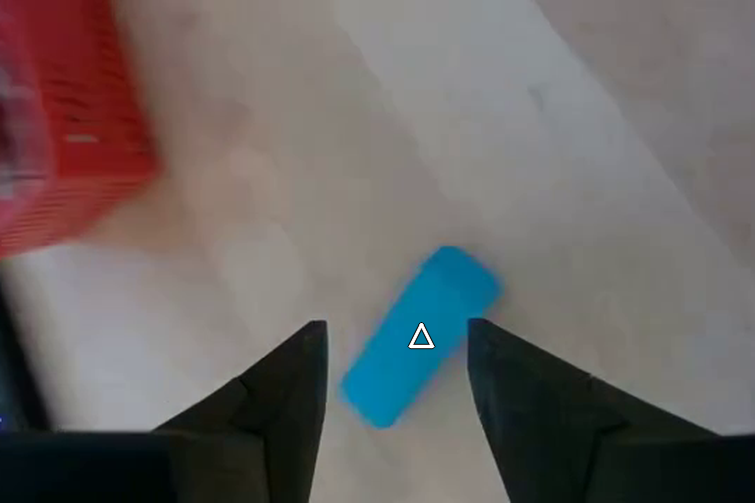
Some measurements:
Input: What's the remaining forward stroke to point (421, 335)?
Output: Approx. 17 mm.
